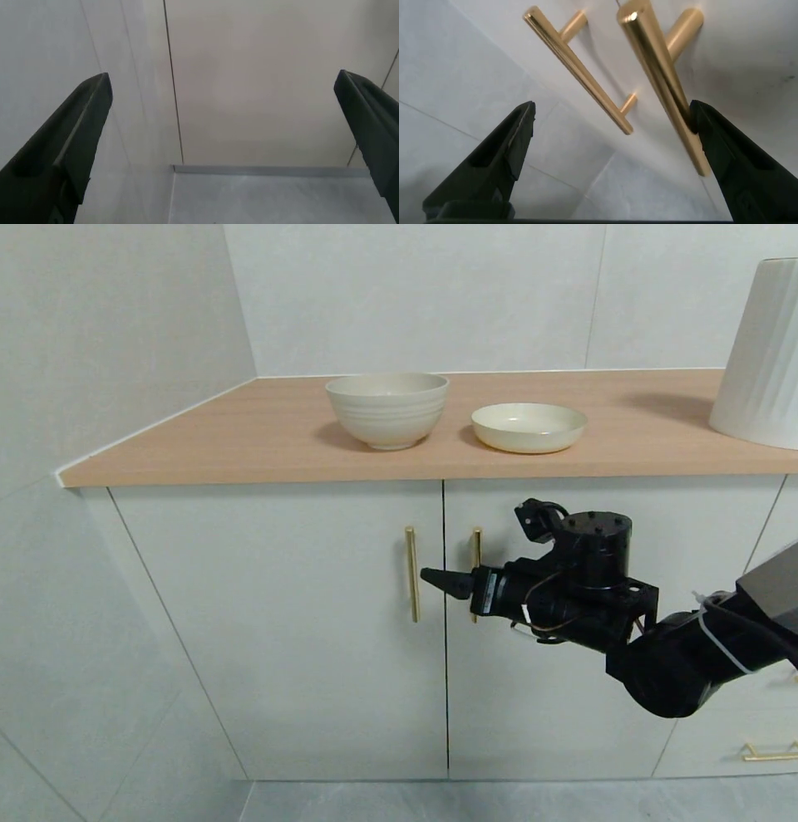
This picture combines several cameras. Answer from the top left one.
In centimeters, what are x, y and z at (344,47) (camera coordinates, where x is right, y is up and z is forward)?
(25.9, 11.7, 53.0)

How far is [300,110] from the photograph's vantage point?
62.0 cm

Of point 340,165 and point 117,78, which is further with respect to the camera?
point 340,165

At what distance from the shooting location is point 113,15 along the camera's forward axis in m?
0.34

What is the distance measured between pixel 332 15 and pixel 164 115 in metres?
0.38

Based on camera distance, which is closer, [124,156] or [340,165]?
[124,156]

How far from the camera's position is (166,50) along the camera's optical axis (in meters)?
0.54

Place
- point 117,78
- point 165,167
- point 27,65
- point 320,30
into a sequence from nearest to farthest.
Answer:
point 27,65 → point 117,78 → point 320,30 → point 165,167

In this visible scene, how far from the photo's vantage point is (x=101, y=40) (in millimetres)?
311

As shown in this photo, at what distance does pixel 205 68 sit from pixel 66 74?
1.143ft

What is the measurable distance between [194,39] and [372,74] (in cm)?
34.9

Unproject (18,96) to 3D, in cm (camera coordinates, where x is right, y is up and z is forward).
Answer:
(-11.2, 0.9, 18.6)

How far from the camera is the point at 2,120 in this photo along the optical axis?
6.81 inches

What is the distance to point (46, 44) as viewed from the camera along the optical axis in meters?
0.21

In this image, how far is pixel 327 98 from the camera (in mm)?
598

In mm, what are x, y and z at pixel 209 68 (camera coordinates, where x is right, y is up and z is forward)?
(19, 81, 568)

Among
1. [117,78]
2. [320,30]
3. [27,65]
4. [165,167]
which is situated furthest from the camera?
[165,167]

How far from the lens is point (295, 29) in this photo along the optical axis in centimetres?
50.9

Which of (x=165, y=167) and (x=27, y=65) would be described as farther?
(x=165, y=167)

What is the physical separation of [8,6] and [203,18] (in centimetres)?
35.6

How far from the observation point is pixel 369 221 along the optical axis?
74.0 cm

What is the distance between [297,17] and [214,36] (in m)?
0.14

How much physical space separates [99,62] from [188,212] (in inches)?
21.25
